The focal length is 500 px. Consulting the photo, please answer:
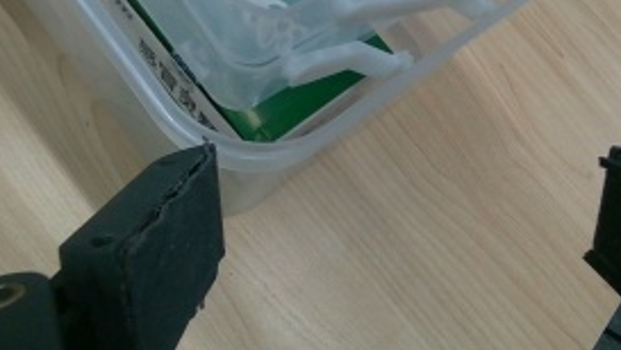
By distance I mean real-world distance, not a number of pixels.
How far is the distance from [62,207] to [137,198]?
0.16 meters

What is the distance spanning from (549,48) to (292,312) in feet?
0.87

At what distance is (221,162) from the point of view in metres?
0.15

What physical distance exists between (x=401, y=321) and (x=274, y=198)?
0.09 m

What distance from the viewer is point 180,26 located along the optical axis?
0.17 m

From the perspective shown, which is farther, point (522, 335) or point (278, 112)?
point (522, 335)

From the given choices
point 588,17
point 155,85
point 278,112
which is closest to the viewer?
point 155,85

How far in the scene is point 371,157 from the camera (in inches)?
10.86

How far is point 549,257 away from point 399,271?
102mm

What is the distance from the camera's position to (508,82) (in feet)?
1.06

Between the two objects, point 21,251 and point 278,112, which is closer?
point 278,112

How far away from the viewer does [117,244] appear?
68mm

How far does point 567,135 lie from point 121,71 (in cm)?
28.9

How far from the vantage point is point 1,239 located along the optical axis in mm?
214

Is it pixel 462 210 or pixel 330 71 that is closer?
pixel 330 71

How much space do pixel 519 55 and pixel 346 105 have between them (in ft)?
0.67

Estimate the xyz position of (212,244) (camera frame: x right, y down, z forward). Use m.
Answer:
(-0.018, 0.013, 0.096)

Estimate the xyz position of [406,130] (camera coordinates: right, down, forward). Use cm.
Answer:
(5.7, -2.6, 28.8)

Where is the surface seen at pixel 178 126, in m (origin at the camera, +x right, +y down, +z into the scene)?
(-0.038, -0.014, 0.147)

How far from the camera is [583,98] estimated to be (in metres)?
0.34

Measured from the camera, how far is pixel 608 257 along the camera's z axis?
8.7 centimetres

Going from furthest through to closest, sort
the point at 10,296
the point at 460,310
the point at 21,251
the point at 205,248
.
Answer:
the point at 460,310
the point at 21,251
the point at 205,248
the point at 10,296

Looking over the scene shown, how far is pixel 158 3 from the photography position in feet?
0.57
